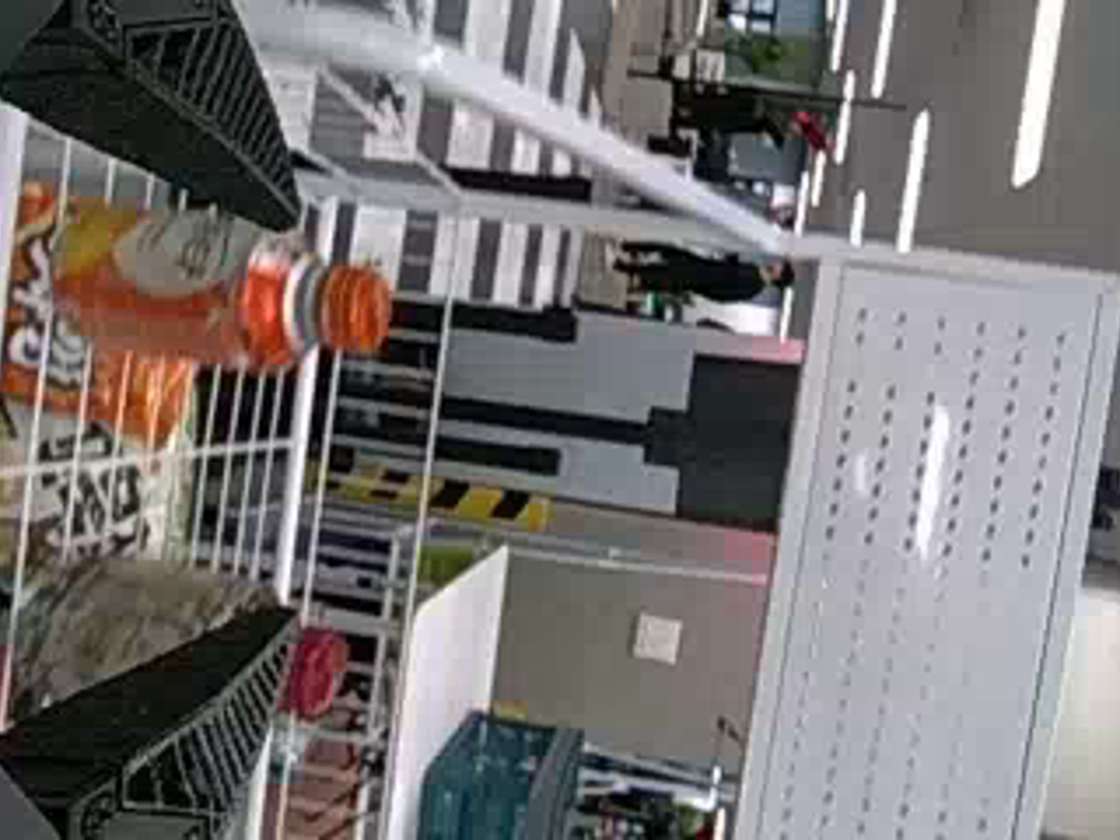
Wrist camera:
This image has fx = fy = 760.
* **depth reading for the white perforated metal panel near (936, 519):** 48.8 cm
